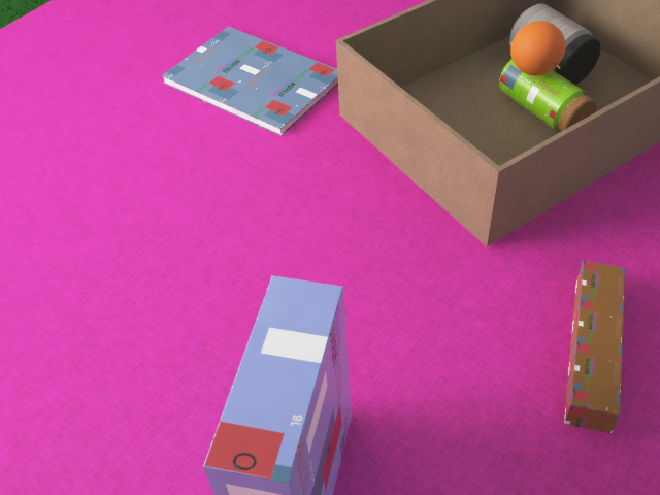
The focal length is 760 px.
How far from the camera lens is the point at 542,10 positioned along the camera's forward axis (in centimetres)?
104.3

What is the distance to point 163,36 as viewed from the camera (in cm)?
119.0

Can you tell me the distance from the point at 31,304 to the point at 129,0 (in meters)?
0.622

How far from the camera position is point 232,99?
41.68 inches

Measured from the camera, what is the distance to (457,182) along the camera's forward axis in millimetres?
866

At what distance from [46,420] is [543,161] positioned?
1.916 feet

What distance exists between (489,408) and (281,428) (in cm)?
30.1

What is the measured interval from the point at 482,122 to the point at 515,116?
47 millimetres

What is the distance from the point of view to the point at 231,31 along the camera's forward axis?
1168 mm

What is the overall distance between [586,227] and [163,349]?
1.651 feet

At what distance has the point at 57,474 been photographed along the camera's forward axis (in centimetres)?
72.2

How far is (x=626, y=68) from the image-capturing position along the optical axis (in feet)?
3.537

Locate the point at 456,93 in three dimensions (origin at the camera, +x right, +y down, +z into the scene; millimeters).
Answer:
(177, -216, 1060)

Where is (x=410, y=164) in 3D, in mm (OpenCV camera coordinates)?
(101, -103, 940)

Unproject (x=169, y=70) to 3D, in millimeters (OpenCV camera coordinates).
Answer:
(-232, -257, 1110)

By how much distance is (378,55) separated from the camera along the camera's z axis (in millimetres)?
1007

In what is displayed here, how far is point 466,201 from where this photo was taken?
86.8 cm
